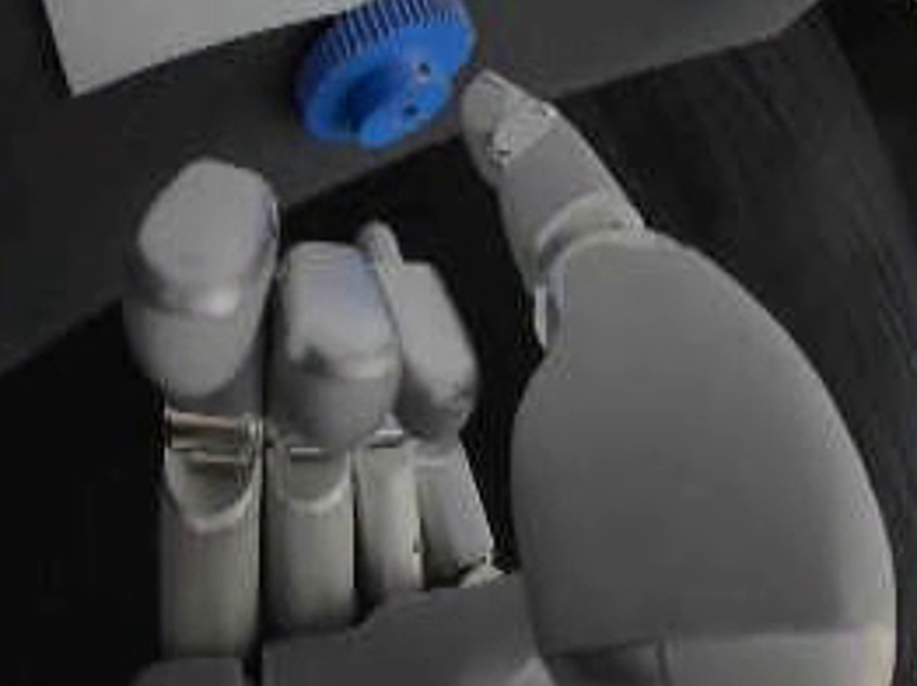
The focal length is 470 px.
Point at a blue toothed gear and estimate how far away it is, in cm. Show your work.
Pixel: (390, 64)
Edges: (302, 114), (467, 22)
Apparent span = sqrt((467 - 302)**2 + (114 - 22)**2) = 189 px
True span ~ 5.6 cm
Distance from the camera = focal length * true span / apparent span = 470 * 5.6 / 189 = 13.9 cm
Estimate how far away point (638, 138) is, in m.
0.919
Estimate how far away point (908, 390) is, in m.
1.274
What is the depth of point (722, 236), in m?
0.958
